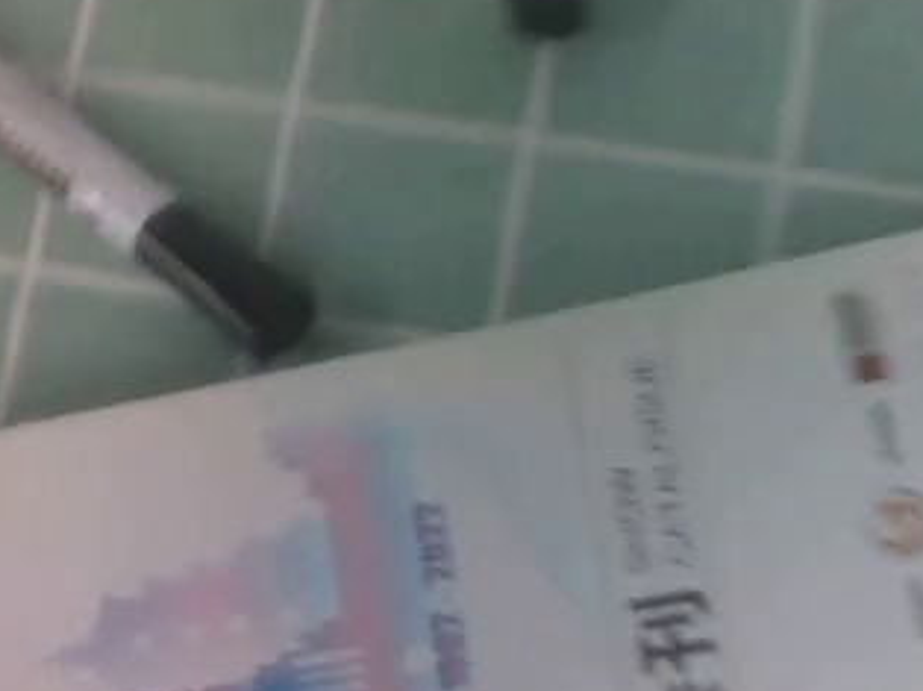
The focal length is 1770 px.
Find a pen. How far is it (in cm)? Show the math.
Position in the image: (257, 304)
Edge pixels: (15, 163), (59, 104)
Size in the image = √((59 − 15)² + (163 − 104)²) = 74 px
Physical size ≈ 1.4 cm
Depth = focal length × physical size / size in the image = 1770 × 1.4 / 74 = 33.5 cm
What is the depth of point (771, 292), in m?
0.300
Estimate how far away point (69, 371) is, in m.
0.348
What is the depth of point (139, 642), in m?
0.314
